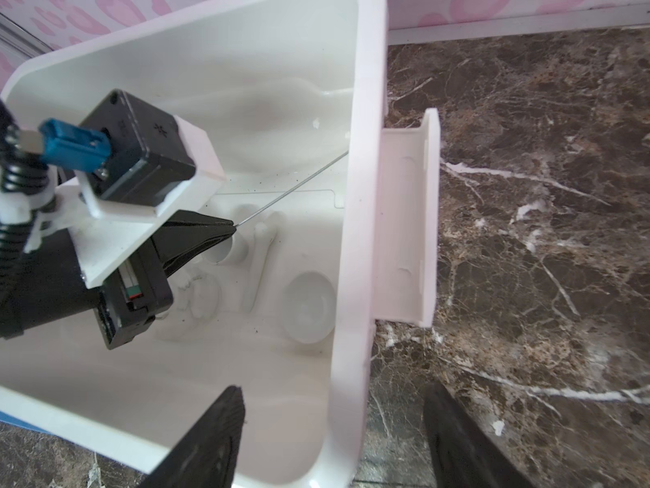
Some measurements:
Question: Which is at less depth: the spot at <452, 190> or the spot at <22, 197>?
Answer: The spot at <22, 197> sits closer.

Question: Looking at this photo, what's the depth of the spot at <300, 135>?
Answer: About 25.8 cm from the camera.

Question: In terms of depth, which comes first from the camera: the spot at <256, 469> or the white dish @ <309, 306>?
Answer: The spot at <256, 469> is closest.

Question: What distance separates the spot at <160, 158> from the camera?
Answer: 10.7 cm from the camera.

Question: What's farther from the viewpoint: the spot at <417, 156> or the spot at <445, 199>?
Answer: The spot at <445, 199>, it's more distant.

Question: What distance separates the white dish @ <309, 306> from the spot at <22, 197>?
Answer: Just about 20.1 cm.

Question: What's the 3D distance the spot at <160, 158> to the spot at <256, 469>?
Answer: Close to 12.2 cm.

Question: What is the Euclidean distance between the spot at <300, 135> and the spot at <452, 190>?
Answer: Around 15.4 cm, point to point.

